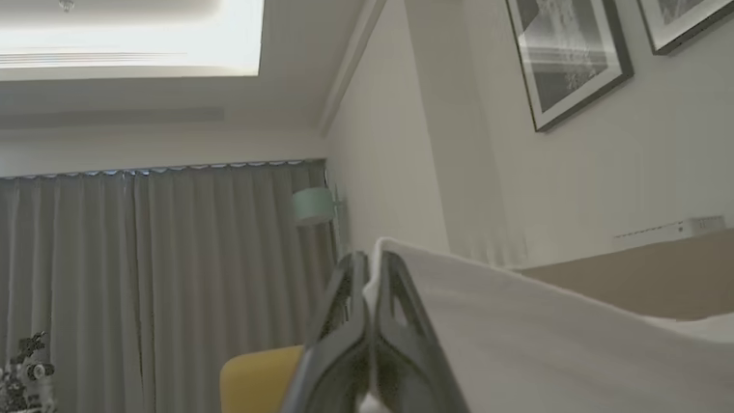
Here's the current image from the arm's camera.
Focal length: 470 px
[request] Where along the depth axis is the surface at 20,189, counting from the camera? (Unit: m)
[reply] Roughly 3.228 m.
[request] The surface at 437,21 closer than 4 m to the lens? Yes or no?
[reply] yes
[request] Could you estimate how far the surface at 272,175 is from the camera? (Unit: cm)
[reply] Close to 373.5 cm.
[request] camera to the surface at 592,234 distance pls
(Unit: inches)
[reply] 57.7 in from the camera.
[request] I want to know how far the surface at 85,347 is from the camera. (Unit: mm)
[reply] I'd say 3060 mm.
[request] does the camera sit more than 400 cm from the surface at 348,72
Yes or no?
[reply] no
